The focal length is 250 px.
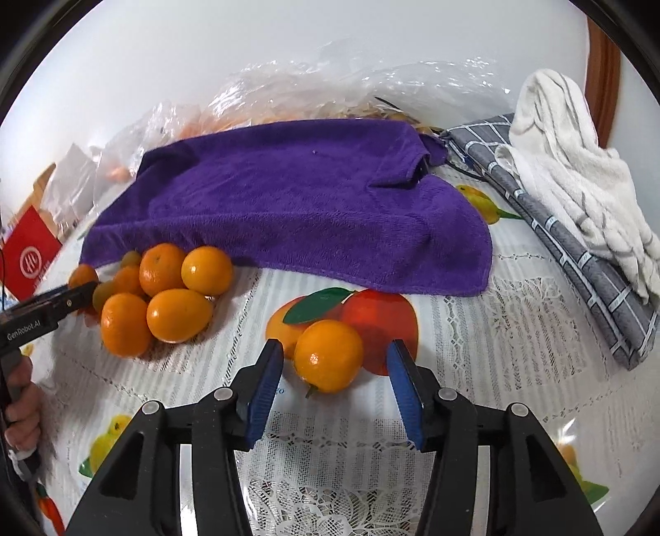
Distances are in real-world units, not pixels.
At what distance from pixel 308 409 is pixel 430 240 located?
4.21 inches

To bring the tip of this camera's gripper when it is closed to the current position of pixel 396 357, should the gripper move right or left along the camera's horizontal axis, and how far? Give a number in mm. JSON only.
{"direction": "right", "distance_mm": 25}

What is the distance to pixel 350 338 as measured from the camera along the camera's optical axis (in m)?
0.110

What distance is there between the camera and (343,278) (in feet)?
0.499

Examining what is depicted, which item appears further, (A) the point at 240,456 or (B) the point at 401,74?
(B) the point at 401,74

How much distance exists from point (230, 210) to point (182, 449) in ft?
0.618

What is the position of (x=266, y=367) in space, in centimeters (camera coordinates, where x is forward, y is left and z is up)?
(9.2, 2.6, -3.4)

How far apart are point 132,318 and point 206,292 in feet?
0.166

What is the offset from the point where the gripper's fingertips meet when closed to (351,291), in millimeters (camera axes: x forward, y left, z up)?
(20, -9, 30)

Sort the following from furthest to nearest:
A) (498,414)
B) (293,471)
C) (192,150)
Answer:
(192,150) → (293,471) → (498,414)

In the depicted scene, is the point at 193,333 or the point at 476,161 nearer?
the point at 193,333

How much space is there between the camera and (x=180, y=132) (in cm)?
29.8

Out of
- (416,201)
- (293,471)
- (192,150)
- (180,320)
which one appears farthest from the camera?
(192,150)

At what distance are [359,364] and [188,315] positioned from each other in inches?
3.77

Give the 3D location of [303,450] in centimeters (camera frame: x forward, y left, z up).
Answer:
(9.6, 1.4, -7.7)

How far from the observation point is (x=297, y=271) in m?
0.160

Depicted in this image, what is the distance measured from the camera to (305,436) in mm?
101

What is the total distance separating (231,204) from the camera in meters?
0.213

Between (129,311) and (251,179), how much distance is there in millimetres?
182

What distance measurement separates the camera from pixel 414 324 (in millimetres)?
133

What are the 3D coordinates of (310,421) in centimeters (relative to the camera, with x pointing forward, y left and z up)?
(10.5, 1.1, -6.6)

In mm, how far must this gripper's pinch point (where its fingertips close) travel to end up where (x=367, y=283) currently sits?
43

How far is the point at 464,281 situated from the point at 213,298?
0.158 m

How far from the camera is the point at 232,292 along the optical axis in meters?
0.155

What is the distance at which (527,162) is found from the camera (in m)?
0.165

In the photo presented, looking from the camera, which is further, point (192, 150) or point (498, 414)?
point (192, 150)

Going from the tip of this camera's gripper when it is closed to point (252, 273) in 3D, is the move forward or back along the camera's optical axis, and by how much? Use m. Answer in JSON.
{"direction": "forward", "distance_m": 0.034}
